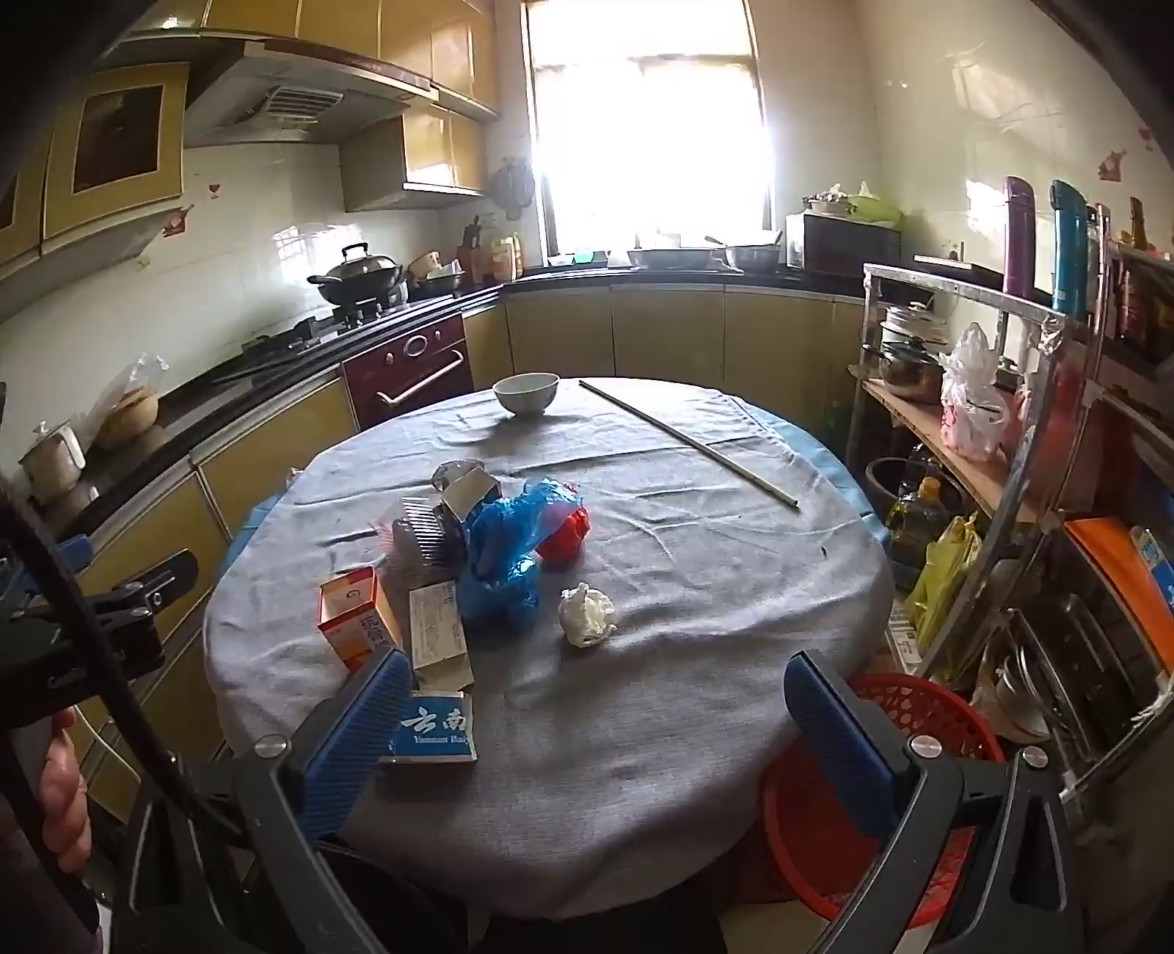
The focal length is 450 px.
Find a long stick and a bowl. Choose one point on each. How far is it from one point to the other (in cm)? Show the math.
Long stick: at (715, 455), depth ≈ 58.8 cm
Bowl: at (523, 395), depth ≈ 71.8 cm
Offset across the image ≈ 30.3 cm
Depth offset = 71.8 − 58.8 = 13.0 cm
Straight-line distance = √(offset across the image² + depth offset²) = √(30.3² + 13.0²) = 33.0 cm
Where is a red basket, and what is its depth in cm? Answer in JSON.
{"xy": [813, 839], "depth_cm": 30.9}
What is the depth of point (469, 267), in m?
1.91
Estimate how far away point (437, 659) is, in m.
0.32
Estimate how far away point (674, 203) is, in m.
1.79
